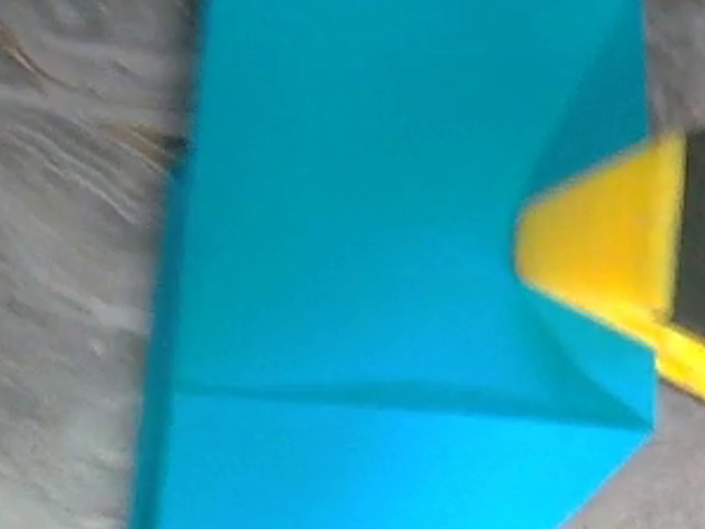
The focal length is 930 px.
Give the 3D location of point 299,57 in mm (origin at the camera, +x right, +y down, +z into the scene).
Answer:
(-10, -40, 183)

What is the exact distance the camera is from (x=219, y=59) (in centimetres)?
17.5

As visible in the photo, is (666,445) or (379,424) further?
(666,445)

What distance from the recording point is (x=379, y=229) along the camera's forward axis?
0.597 feet

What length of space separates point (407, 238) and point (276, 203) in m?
0.03

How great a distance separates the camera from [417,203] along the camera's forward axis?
0.612 feet

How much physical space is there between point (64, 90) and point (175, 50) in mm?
23

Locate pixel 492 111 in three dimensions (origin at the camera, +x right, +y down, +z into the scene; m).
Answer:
(0.030, -0.033, 0.198)

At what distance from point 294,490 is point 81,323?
0.155ft

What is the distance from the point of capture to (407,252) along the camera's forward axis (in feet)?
0.60

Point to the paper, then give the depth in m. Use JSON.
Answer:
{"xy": [377, 290], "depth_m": 0.179}

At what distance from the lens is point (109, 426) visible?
0.534ft

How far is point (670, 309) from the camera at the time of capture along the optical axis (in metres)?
0.16

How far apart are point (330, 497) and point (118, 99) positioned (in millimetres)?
81

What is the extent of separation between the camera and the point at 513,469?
0.17 meters

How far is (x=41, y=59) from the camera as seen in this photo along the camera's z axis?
0.539 ft

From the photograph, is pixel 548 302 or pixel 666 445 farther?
pixel 666 445

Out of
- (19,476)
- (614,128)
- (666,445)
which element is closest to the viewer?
(19,476)
